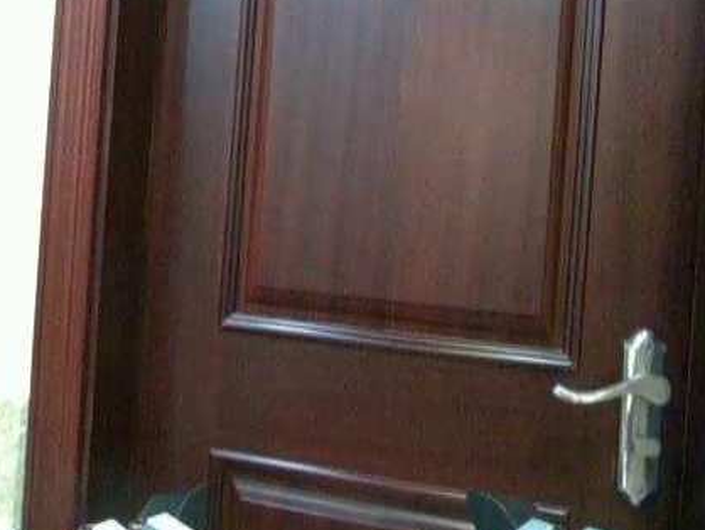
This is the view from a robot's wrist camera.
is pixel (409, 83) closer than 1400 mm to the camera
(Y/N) Y
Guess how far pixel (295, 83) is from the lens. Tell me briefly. The depth of pixel (295, 83) is 728 mm.
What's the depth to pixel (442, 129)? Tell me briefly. The distance from the camera to pixel (442, 129) is 698 mm.
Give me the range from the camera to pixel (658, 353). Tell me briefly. The camera's distance to pixel (658, 353) comes out to 641 mm.
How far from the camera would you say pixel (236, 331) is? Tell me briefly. The z-distance from the camera to pixel (236, 331) is 712 mm.
